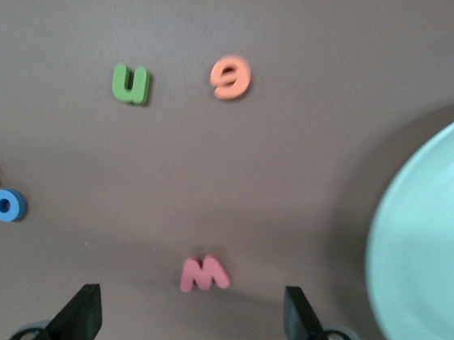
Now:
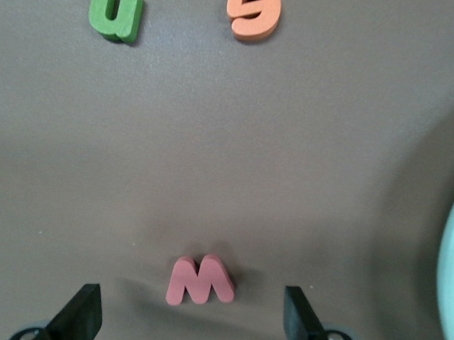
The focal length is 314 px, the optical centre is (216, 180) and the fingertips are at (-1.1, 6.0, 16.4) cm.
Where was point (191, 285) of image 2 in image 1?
[198, 277]
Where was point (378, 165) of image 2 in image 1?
[332, 179]
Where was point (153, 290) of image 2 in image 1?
[170, 282]
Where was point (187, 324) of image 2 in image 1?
[197, 305]
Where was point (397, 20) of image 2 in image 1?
[339, 79]
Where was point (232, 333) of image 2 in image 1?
[230, 310]
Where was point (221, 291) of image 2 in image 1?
[220, 281]
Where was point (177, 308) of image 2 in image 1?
[188, 295]
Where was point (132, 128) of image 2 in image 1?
[146, 164]
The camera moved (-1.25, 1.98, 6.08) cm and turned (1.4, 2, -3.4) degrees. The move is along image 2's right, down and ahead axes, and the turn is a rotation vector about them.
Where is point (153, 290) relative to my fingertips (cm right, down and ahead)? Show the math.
Match in image 1: (170, 282)
Lens distortion: small
Corrected for the turn = (170, 282) rotated by (-1.4, -2, 3.4) degrees = (152, 288)
Shift in y = 288 − 290 = -2 px, too small to triangulate
Depth ≈ 17.2 cm
Right of the camera = (x − centre x) × depth ÷ focal length = (153 − 216) × 17.2 ÷ 314 = -3.5 cm
Down from the camera = (y − centre y) × depth ÷ focal length = (290 − 180) × 17.2 ÷ 314 = 6.0 cm
Offset = (right, down, depth) − fingertips = (-3.5, 6.0, 17.2) − (-1.1, 6.0, 16.4) = (-2.4, 0.0, 0.8) cm
Would closing now pinch that exact spot? maybe
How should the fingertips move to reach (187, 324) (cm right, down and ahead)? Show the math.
Match in image 1: (197, 305)
Lens distortion: small
Corrected for the turn = (197, 305) rotated by (-1.4, -2, 3.4) degrees = (178, 313)
Shift in y = 313 − 324 = -11 px
Pixels from centre = 313 − 180 = 133 px
Depth = (focal length × move down − pixels from centre × move ahead) ÷ shift = (314 × 1.98 − 133 × 6.08) ÷ (-11) = (621.72 − 808.64) ÷ (-11) = -186.92 ÷ (-11) = 17.0 cm
Right of the camera = (x − centre x) × depth ÷ focal length = (187 − 216) × 17.0 ÷ 314 = -1.6 cm
Down from the camera = (y − centre y) × depth ÷ focal length = (324 − 180) × 17.0 ÷ 314 = 7.8 cm
Offset = (right, down, depth) − fingertips = (-1.6, 7.8, 17.0) − (-1.1, 6.0, 16.4) = (-0.5, 1.8, 0.6) cm
Would closing now pinch that exact spot? no
